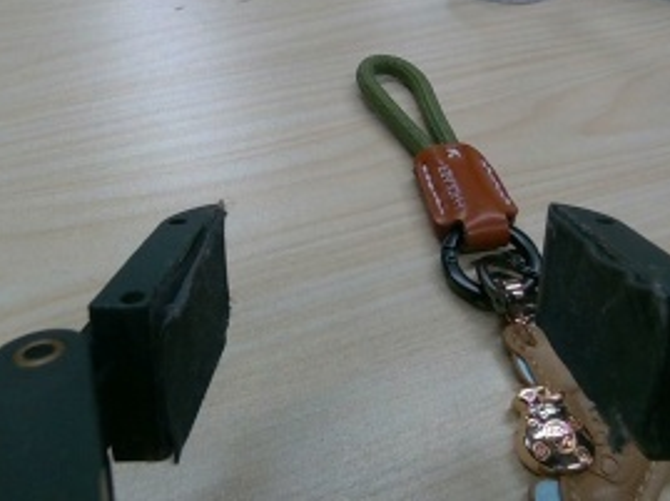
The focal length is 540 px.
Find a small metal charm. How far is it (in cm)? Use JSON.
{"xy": [556, 454], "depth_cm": 11.1}
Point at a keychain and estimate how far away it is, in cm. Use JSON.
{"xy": [589, 469], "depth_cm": 11.0}
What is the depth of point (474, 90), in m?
0.222
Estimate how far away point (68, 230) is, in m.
0.160
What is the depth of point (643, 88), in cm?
22.7
